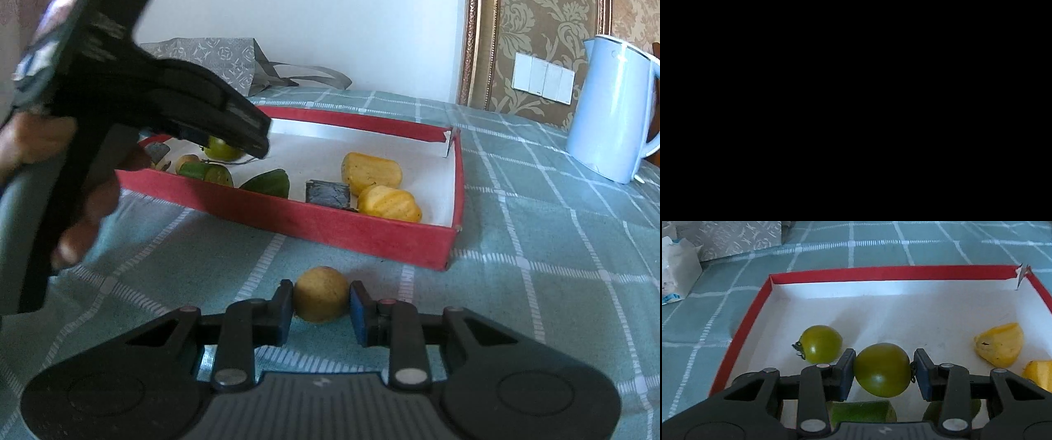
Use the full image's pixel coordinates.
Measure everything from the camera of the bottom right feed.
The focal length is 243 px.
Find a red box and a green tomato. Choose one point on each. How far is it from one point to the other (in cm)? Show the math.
Red box: pixel (742, 327), depth ≈ 19.8 cm
Green tomato: pixel (882, 369), depth ≈ 12.6 cm
Gap across the image ≈ 13.4 cm
Depth gap = 19.8 − 12.6 = 7.2 cm
Total distance = √(gap across the image² + depth gap²) = √(13.4² + 7.2²) = 15.2 cm
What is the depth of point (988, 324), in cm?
24.3
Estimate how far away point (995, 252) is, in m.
0.390
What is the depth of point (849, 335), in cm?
23.3
